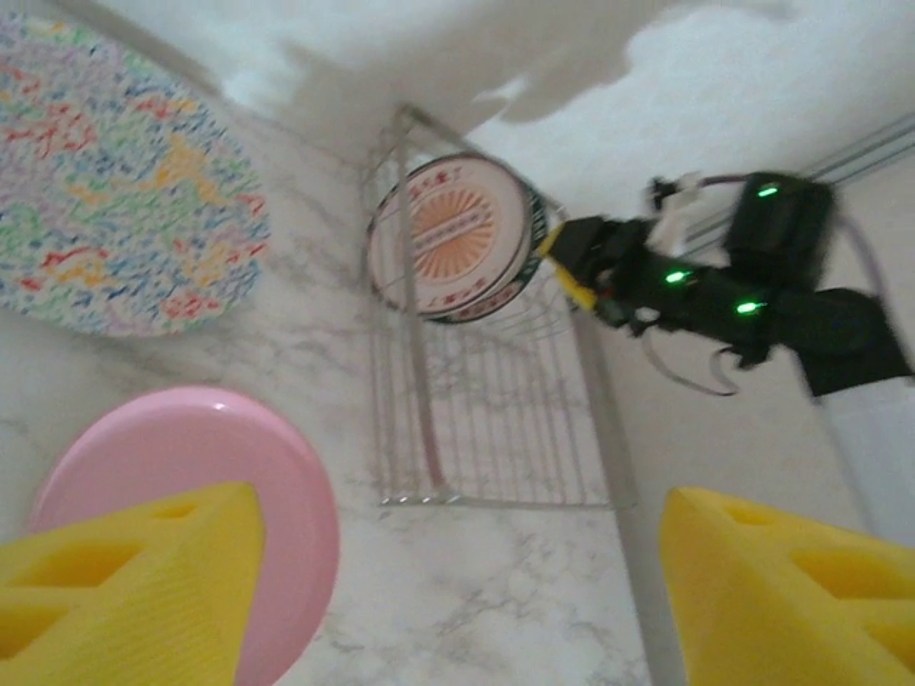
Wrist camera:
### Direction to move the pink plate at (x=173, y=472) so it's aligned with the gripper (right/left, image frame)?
Right.

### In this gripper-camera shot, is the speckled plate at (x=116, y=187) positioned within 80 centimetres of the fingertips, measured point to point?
Yes.

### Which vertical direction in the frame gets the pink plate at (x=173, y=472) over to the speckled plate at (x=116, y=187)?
Up.

